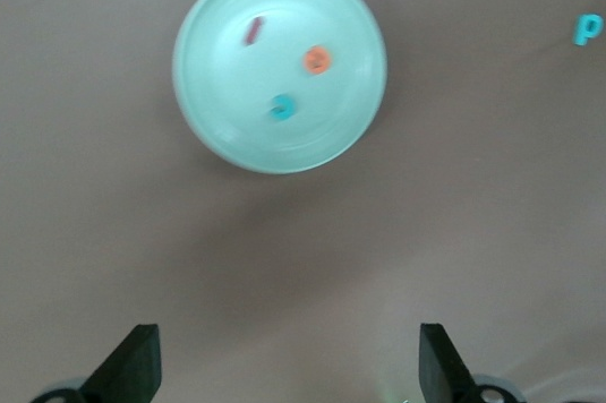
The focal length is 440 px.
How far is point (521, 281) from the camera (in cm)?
58.7
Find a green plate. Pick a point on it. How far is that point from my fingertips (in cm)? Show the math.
Where the fingertips would meet: pixel (292, 332), depth: about 16.4 cm
Green plate: pixel (269, 116), depth: about 44.7 cm
Ahead = object depth - fingertip depth = 44.7 - 16.4 = 28.3 cm
Right of the fingertips: about -4.1 cm
Down from the fingertips: about -11.4 cm
Distance = sqrt(ahead^2 + right^2 + down^2) = sqrt(28.3^2 + (-4.1)^2 + (-11.4)^2) = 30.8 cm
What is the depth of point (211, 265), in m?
0.503
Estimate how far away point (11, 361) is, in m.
0.507
